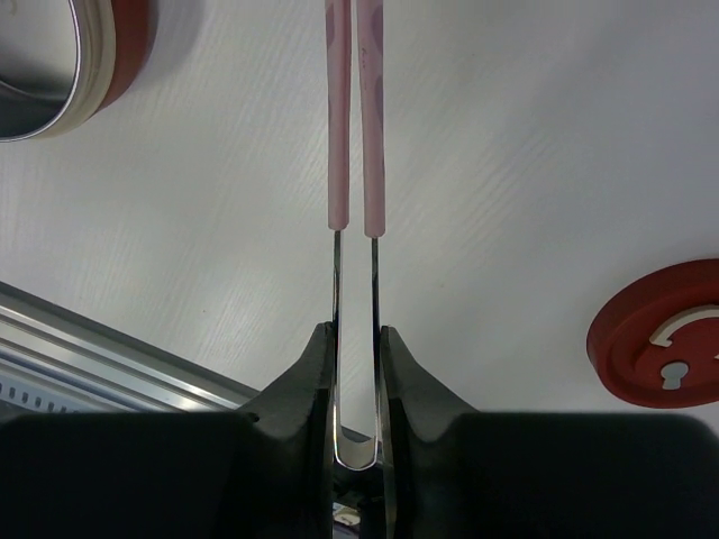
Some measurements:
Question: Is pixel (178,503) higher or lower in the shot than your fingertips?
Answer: lower

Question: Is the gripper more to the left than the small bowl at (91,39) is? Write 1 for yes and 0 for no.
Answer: 0

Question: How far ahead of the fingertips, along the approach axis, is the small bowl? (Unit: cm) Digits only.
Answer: 8.7

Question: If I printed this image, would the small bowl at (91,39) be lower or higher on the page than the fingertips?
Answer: higher

